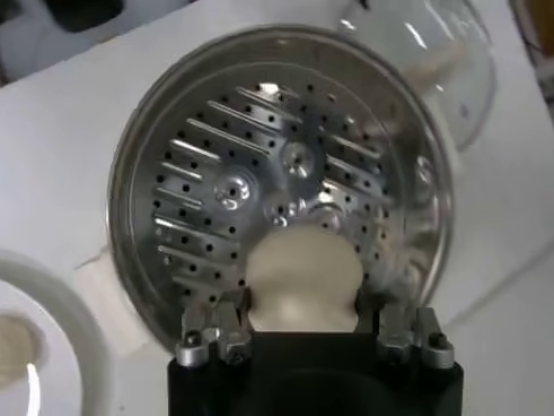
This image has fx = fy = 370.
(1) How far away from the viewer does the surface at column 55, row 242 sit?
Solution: 44.9 cm
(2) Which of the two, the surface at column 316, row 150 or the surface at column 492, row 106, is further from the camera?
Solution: the surface at column 492, row 106
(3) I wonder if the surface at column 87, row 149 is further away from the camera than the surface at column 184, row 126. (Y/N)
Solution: Y
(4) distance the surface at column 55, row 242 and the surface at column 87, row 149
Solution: 11.8 cm
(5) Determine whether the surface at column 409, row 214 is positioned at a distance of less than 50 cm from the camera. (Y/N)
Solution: Y
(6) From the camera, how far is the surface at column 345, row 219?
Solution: 38.6 cm
